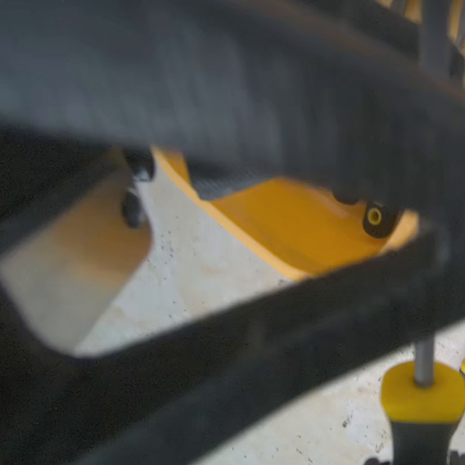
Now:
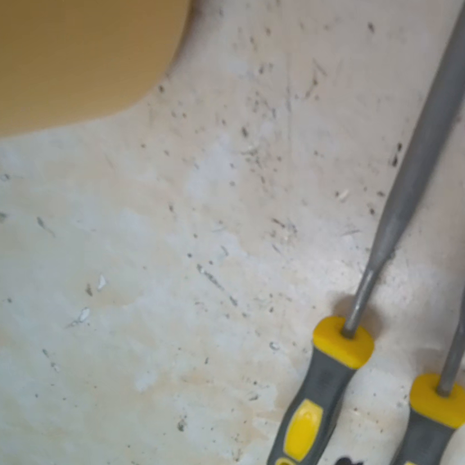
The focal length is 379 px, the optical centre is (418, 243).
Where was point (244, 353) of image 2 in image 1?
hidden
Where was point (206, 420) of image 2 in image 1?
[365, 420]
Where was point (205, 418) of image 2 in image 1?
[366, 418]
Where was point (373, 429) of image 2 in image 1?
out of view
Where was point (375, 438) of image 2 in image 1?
out of view
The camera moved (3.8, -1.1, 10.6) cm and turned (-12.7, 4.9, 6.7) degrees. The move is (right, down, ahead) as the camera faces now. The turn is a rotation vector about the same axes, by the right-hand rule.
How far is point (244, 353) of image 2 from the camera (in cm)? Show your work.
Match in image 1: hidden, so can't triangulate
Depth ~ 12.8 cm
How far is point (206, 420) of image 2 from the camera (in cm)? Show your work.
Match in image 1: (365, 420)
Lens distortion: small, but non-square pixels can throw off triangulation
Depth ~ 14.8 cm
